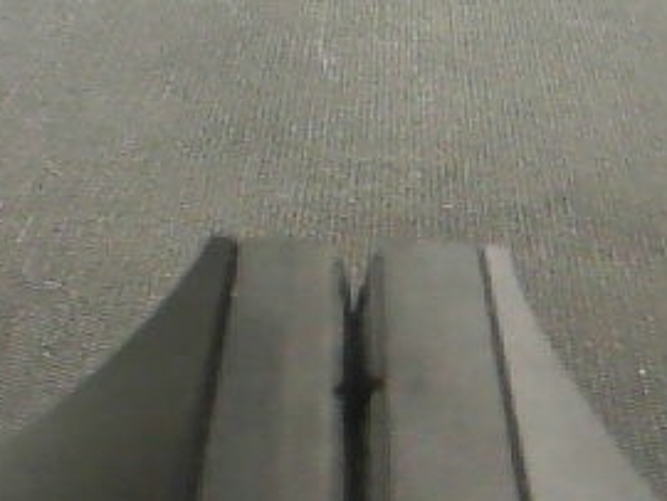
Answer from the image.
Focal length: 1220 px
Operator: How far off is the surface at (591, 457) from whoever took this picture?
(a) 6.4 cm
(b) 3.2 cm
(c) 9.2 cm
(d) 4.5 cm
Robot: (c) 9.2 cm
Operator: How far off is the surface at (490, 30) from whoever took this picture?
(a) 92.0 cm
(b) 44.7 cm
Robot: (b) 44.7 cm
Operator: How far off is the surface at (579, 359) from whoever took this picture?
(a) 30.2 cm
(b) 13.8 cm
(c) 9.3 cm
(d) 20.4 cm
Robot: (a) 30.2 cm
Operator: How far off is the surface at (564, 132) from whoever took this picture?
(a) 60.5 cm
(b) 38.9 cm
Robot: (b) 38.9 cm
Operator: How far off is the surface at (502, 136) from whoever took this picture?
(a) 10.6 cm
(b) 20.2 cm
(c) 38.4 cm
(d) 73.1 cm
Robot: (c) 38.4 cm
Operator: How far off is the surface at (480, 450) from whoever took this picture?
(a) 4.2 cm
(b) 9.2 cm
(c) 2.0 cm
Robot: (b) 9.2 cm
